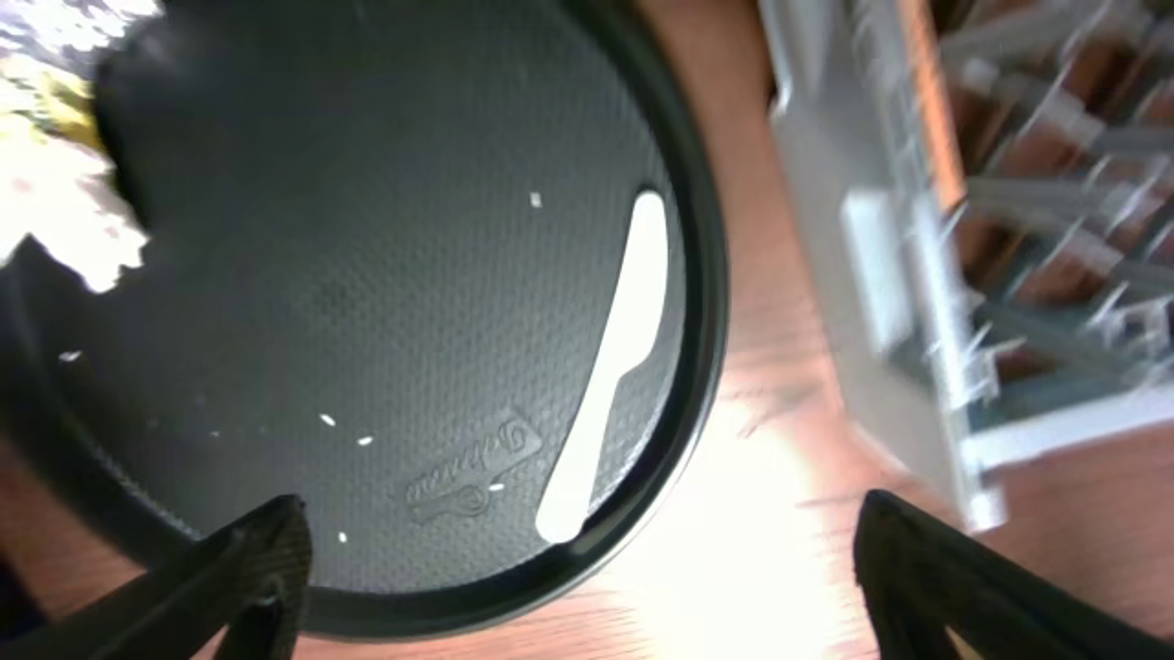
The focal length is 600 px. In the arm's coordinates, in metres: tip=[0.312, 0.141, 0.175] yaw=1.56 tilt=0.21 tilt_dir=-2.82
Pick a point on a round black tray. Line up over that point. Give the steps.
Round black tray: at (356, 615)
Spot straight below the gripper: (611, 313)
Error right in the image: about -0.136 m
Error up in the image: about -0.170 m
Image right, in the arm's axes = (cos(yaw), sin(yaw)) = (cos(1.56), sin(1.56)) = (0.011, 1.000)
Image up, in the arm's axes = (-sin(yaw), cos(yaw)) = (-1.000, 0.011)
Move = error right * image right + error up * image up = -0.136 * (0.011, 1.000) + (-0.170) * (-1.000, 0.011) = (0.169, -0.138) m
Goal = tip + move = (0.312, 0.141) + (0.169, -0.138) = (0.481, 0.003) m
Distance to move = sqrt(0.169^2 + (-0.138)^2) = 0.218 m
Lined up to begin with (within 0.02 m)? 0.218 >= 0.02, so no
